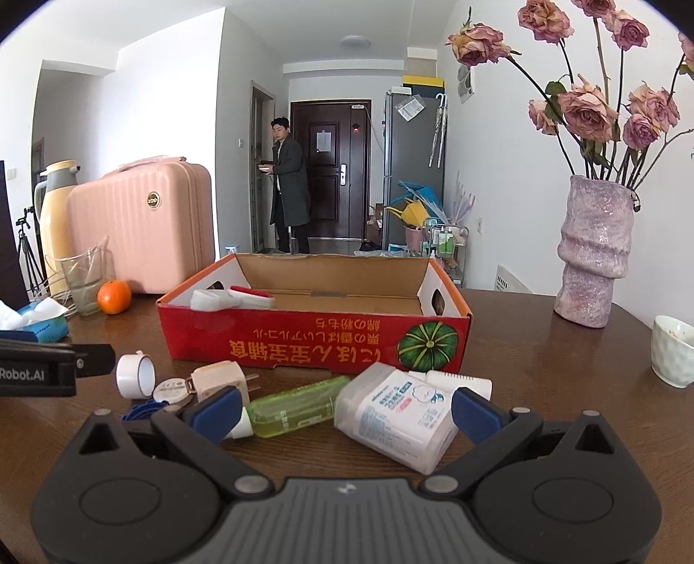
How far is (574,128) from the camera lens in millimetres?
266

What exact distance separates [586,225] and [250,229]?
3.495 metres

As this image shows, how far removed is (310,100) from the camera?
3940 millimetres

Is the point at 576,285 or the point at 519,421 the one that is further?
the point at 576,285

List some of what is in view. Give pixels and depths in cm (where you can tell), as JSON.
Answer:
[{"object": "white packet", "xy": [399, 416], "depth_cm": 20.9}, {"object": "man", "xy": [288, 186], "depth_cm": 288.0}, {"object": "pink vase", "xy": [594, 256], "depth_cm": 38.5}, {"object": "cream plug", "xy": [219, 382]}, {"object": "green bottle", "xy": [295, 410], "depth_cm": 23.8}, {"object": "red cardboard box", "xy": [312, 342], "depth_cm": 31.1}]

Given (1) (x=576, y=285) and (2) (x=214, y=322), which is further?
(1) (x=576, y=285)

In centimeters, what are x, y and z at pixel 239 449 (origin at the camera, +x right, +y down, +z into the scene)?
(-8.4, 10.6, 22.6)

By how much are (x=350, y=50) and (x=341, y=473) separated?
14.834 feet

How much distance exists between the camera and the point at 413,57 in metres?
2.727

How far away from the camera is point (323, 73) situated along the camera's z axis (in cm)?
368.5

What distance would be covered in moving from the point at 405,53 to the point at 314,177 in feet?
7.389

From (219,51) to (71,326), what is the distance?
287.5 cm

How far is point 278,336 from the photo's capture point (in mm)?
310

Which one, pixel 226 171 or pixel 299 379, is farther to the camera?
pixel 226 171

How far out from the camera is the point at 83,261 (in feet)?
1.437

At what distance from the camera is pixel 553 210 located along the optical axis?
0.884m

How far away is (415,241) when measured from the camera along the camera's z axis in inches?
99.30

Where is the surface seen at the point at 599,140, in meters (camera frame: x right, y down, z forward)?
(0.293, -0.202, 0.249)
